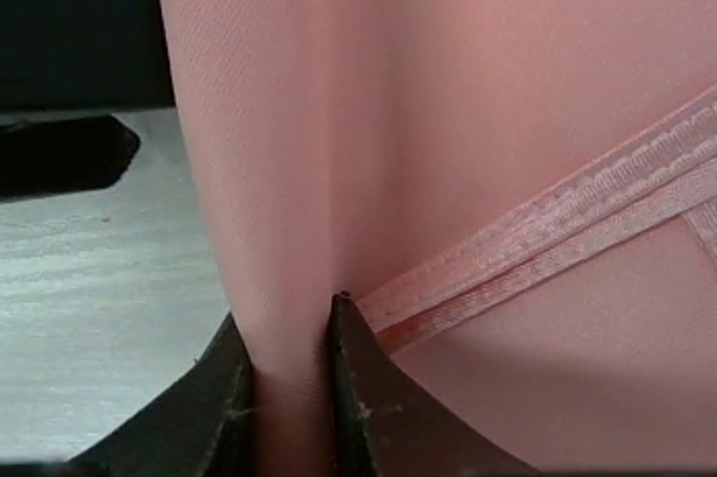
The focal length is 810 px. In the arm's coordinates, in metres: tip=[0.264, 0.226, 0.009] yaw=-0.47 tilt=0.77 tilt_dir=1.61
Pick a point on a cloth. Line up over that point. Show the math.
Cloth: pixel (293, 318)
Spot straight below the gripper: (306, 323)
Error right in the picture ≈ 0.008 m
Error up in the picture ≈ 0.009 m
Picture right, in the arm's axes = (cos(yaw), sin(yaw)) = (cos(-0.47), sin(-0.47)) = (0.892, -0.453)
Picture up, in the arm's axes = (-sin(yaw), cos(yaw)) = (0.453, 0.892)
Move = error right × picture right + error up × picture up = 0.008 × (0.892, -0.453) + 0.009 × (0.453, 0.892) = (0.011, 0.004) m
New position = tip + move = (0.264, 0.226) + (0.011, 0.004) = (0.275, 0.230) m
Length of the move = √(0.011² + 0.004²) = 0.012 m
Already lined up (within 0.02 m)? 0.012 < 0.02, so yes
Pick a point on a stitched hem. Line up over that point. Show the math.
Stitched hem: pixel (686, 166)
Spot straight below the gripper: (306, 323)
Error right in the picture ≈ 0.062 m
Error up in the picture ≈ 0.035 m
Picture right, in the arm's axes = (cos(yaw), sin(yaw)) = (cos(-0.47), sin(-0.47)) = (0.892, -0.453)
Picture up, in the arm's axes = (-sin(yaw), cos(yaw)) = (0.453, 0.892)
Move = error right × picture right + error up × picture up = 0.062 × (0.892, -0.453) + 0.035 × (0.453, 0.892) = (0.071, 0.003) m
New position = tip + move = (0.264, 0.226) + (0.071, 0.003) = (0.335, 0.229) m
Length of the move = √(0.071² + 0.003²) = 0.071 m
Already lined up (within 0.02 m)? 0.071 ≥ 0.02, so no
